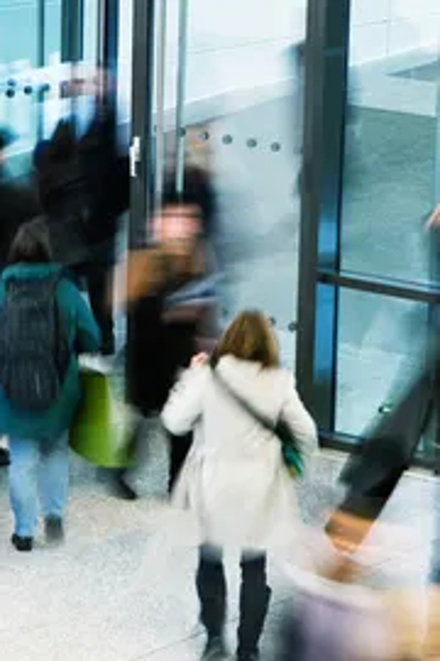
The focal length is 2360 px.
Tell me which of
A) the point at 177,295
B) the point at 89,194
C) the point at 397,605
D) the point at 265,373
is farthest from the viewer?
the point at 89,194

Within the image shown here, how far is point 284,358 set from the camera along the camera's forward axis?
42.0 ft

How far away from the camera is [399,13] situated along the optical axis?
12.1m

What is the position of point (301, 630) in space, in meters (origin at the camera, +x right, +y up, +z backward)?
(0.23, -0.83, -6.59)

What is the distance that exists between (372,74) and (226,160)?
112cm

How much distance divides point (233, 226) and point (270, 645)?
344 cm

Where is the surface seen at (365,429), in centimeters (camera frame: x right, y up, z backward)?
(78, -53, -1261)

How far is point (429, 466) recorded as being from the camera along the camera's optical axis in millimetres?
12390

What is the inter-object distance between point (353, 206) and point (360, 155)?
28cm

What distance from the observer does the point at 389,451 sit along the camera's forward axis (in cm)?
947

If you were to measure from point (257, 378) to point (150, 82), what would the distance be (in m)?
4.27

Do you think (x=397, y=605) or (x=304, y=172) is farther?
(x=304, y=172)

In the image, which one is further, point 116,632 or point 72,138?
point 72,138

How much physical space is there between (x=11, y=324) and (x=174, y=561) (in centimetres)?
134

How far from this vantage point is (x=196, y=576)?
399 inches

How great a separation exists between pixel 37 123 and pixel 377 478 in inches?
224

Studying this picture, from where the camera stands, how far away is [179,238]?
11.1 meters

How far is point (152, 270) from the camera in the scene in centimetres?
1099

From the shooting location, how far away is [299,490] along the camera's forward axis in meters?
12.1

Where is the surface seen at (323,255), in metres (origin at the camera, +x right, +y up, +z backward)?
(0.55, 0.40, -12.50)

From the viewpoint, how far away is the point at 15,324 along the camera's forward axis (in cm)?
1078

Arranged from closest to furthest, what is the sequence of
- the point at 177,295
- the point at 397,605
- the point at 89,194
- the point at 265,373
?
the point at 397,605
the point at 265,373
the point at 177,295
the point at 89,194

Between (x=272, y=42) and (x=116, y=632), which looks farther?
(x=272, y=42)
